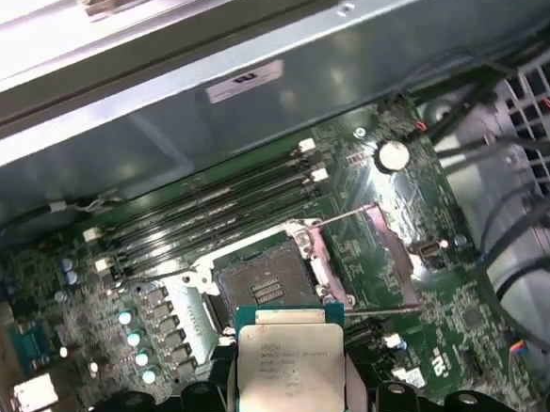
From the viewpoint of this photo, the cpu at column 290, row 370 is 14.4 cm away.
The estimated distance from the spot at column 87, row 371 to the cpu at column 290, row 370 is 17.1 cm.
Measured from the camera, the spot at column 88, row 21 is 27.4 cm away.
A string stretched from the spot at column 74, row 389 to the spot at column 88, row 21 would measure 26.0 cm.
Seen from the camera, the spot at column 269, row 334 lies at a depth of 14.5 cm.
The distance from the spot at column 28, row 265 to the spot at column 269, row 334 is 19.3 cm.
